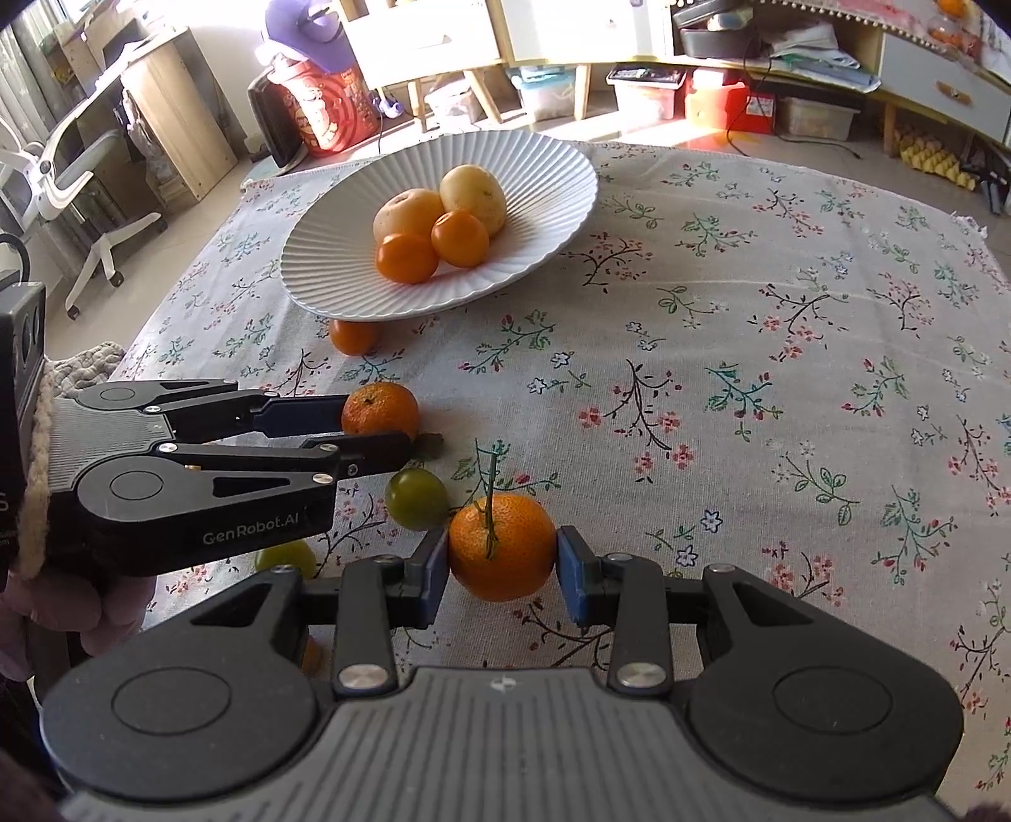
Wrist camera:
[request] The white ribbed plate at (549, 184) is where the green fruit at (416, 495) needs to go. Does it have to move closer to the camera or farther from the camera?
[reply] farther
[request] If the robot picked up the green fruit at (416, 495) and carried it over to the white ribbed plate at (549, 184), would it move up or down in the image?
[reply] up
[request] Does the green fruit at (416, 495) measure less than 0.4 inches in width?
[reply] no
